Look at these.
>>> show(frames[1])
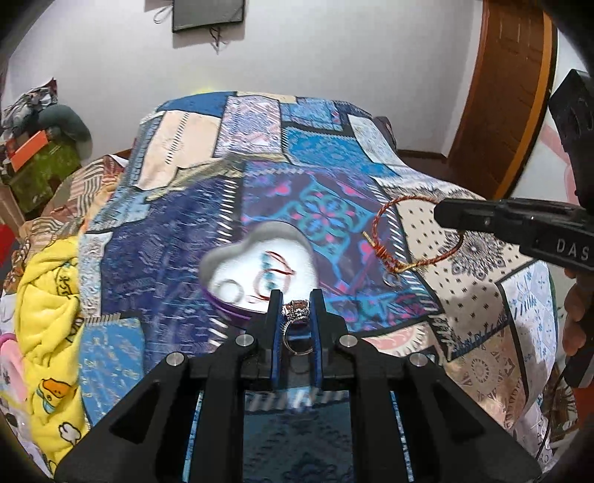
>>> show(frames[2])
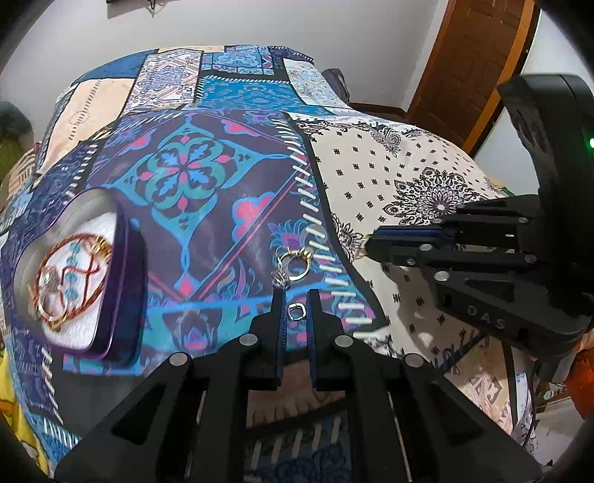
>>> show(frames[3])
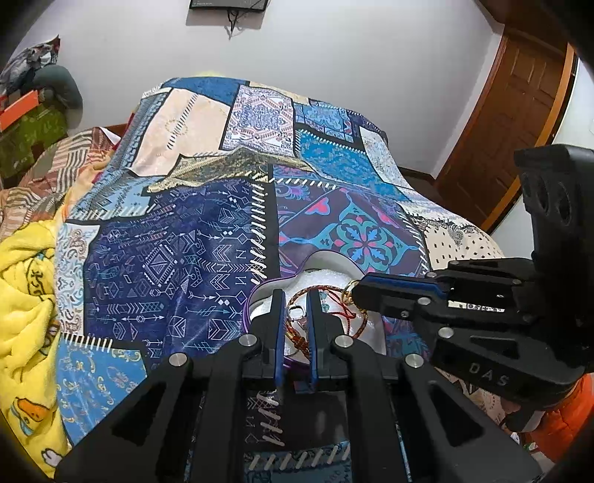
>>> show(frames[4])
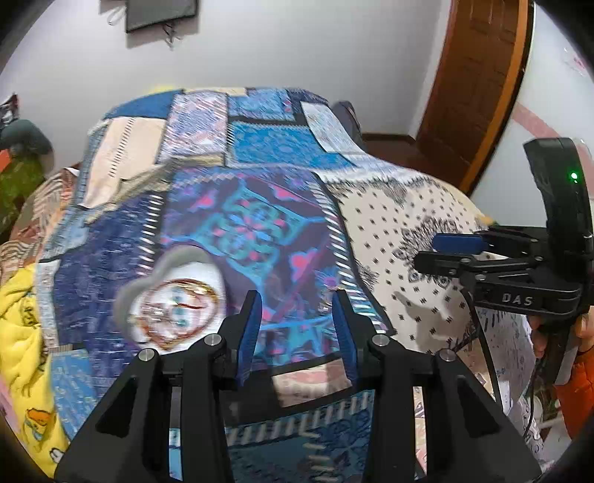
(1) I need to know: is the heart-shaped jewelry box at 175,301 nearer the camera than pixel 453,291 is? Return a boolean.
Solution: True
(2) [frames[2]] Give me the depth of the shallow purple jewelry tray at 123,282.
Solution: Around 8.3 cm.
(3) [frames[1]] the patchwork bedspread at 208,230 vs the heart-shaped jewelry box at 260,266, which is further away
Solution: It would be the patchwork bedspread.
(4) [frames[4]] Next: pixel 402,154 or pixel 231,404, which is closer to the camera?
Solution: Pixel 231,404 sits closer.
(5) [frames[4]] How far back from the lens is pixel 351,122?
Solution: Looks like 134.4 cm.
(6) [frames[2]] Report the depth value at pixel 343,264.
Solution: Approximately 14.7 cm.
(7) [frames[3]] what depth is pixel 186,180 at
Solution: That's 26.7 cm.
